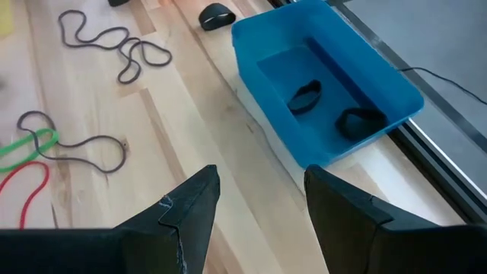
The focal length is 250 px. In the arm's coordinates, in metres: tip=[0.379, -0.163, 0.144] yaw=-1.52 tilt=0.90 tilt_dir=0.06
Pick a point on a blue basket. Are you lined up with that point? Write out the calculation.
Blue basket: at (327, 84)
Spot straight below the gripper: (254, 234)
Gap right in the picture ≈ 0.098 m
Gap up in the picture ≈ 0.180 m
Picture right, in the arm's axes = (cos(yaw), sin(yaw)) = (cos(-1.52), sin(-1.52)) = (0.051, -0.999)
Picture up, in the arm's axes = (-sin(yaw), cos(yaw)) = (0.999, 0.051)
Move = gap right * picture right + gap up * picture up = 0.098 * (0.051, -0.999) + 0.180 * (0.999, 0.051) = (0.185, -0.089) m
Goal = tip + move = (0.379, -0.163) + (0.185, -0.089) = (0.564, -0.252) m
Length of the move = sqrt(0.185^2 + (-0.089)^2) = 0.205 m
Lined up (within 0.02 m)? 0.205 >= 0.02, so no
